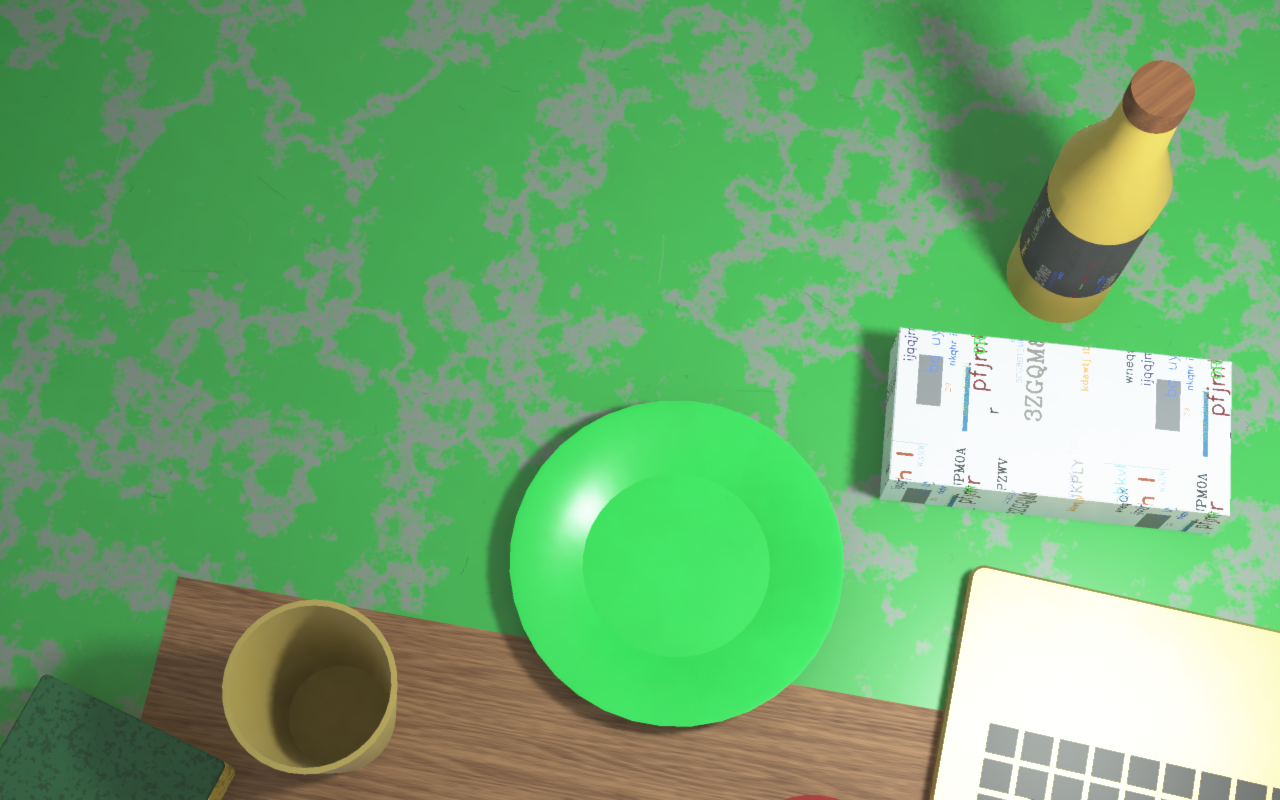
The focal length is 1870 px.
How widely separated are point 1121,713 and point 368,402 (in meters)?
0.451

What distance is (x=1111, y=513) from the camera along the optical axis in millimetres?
1027

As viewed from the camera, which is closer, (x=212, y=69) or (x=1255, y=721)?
(x=1255, y=721)

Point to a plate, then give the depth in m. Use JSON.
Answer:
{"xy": [676, 563], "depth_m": 1.035}

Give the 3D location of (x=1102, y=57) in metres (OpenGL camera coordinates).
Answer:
(0.282, 0.209, -1.140)

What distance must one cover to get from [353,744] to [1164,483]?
0.460 metres

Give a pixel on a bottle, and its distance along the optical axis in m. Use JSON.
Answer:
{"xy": [1100, 199], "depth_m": 0.943}

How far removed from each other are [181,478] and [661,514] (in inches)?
10.71

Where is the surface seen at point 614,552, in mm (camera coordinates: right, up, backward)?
(-14, -85, -1037)

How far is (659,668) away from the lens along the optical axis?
3.324 feet

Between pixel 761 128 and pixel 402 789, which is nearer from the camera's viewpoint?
pixel 402 789

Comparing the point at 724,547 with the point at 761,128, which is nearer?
the point at 724,547

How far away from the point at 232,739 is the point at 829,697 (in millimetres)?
324

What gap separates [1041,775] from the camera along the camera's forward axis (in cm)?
99.0

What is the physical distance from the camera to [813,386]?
1.073m

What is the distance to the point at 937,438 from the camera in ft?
3.342

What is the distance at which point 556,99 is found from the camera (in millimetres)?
1130

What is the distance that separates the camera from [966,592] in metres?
1.024

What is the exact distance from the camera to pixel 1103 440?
1.019 m
